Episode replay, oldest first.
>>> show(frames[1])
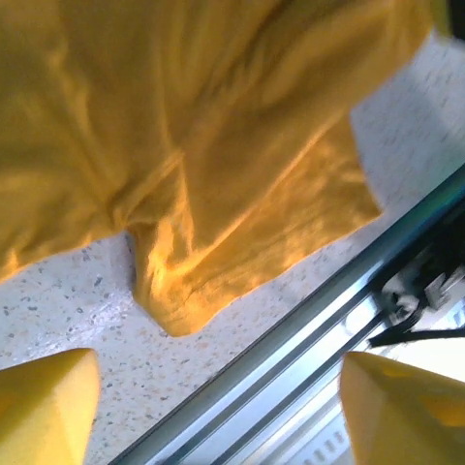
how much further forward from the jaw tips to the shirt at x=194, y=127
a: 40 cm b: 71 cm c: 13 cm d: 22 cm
c
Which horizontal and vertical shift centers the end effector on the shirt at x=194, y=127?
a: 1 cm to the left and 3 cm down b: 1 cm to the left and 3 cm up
b
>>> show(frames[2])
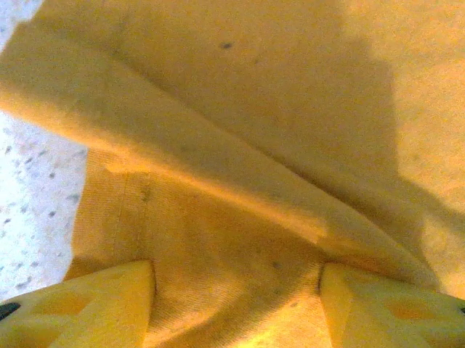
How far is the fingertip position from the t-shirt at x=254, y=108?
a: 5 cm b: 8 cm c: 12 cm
a
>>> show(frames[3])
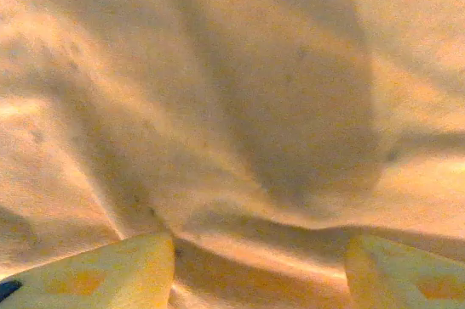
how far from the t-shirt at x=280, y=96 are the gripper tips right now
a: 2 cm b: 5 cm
b
